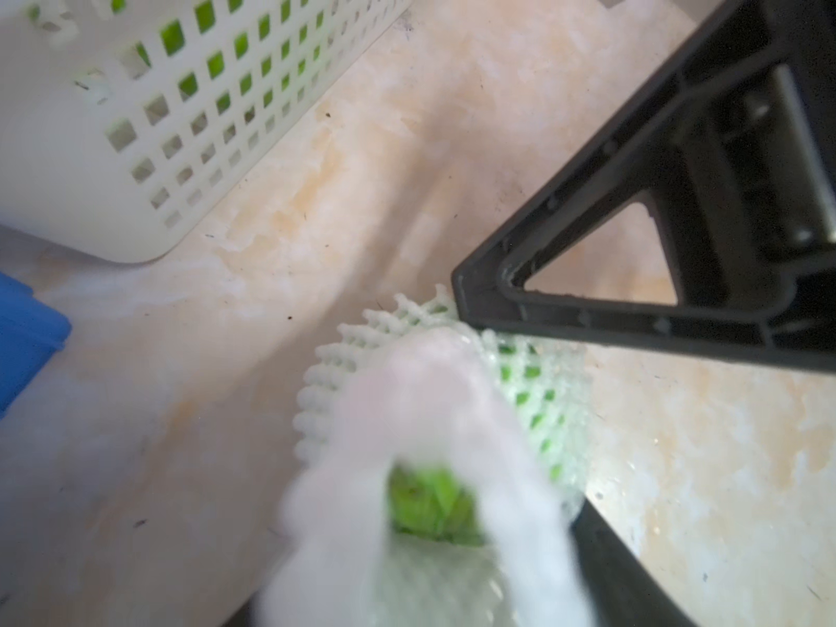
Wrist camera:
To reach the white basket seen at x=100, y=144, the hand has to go left.
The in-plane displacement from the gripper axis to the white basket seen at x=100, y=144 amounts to 84 millimeters left and 83 millimeters up.
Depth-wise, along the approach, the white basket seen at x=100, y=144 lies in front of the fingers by 28 millimeters.
